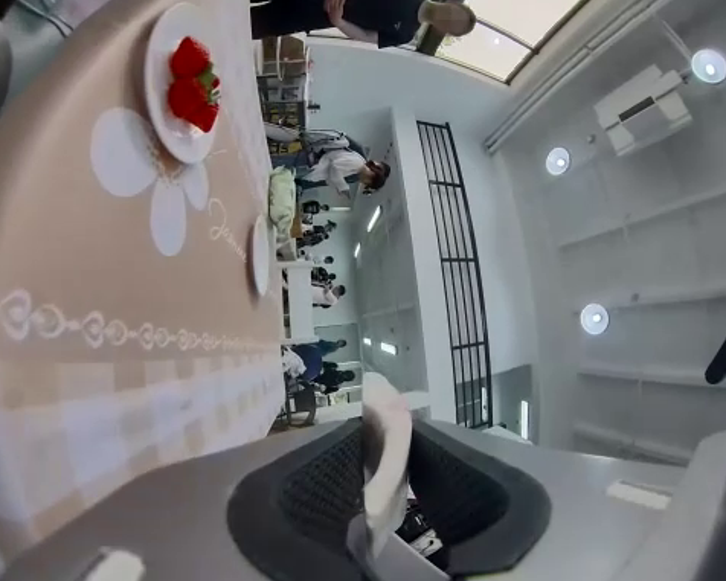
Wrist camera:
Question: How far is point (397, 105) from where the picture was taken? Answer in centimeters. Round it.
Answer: About 371cm from the camera.

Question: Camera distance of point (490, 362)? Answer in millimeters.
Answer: I'd say 3602mm.

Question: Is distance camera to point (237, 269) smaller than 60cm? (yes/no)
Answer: Yes.

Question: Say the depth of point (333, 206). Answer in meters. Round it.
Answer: Depth: 6.00m.

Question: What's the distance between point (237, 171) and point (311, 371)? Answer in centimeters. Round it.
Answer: Looks like 261cm.

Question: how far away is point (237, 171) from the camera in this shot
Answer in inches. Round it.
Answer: Estimated at 13in.

